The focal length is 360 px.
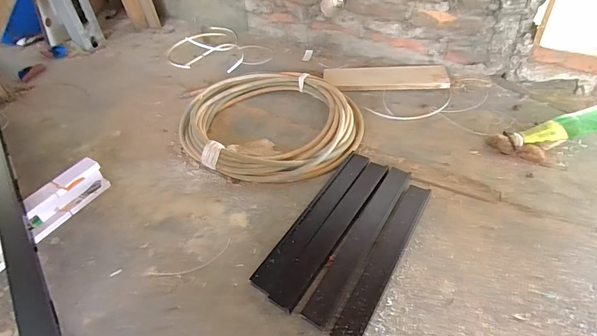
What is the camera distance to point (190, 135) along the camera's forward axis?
903mm

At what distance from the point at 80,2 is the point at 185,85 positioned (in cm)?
50.9

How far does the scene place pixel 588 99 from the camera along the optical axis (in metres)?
0.961

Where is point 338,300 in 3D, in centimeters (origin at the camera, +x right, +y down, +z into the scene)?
(6.5, 21.6, 60.0)

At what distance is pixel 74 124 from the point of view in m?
0.973

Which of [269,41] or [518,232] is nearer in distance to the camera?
[518,232]

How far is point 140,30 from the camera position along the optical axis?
1.359m

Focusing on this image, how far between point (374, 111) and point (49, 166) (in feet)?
2.667

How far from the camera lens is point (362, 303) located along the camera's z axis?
0.601 metres

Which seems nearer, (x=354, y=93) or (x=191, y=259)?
(x=191, y=259)

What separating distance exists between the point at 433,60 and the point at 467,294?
0.725 metres

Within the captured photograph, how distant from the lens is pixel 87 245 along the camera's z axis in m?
0.710

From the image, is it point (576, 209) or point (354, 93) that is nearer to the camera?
point (576, 209)

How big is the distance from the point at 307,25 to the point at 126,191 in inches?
31.63

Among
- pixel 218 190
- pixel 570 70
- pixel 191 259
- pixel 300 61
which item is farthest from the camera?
pixel 300 61

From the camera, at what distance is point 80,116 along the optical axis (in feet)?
3.295

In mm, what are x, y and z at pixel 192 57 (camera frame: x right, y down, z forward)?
(-364, -380, 1209)

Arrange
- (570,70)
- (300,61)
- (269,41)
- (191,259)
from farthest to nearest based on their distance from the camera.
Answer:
(269,41)
(300,61)
(570,70)
(191,259)

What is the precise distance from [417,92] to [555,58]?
13.80 inches

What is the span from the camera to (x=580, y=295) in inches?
23.86

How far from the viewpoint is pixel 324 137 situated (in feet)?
2.765

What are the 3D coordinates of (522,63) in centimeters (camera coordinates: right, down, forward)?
(60.8, -28.4, 99.4)

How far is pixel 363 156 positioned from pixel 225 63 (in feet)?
2.069
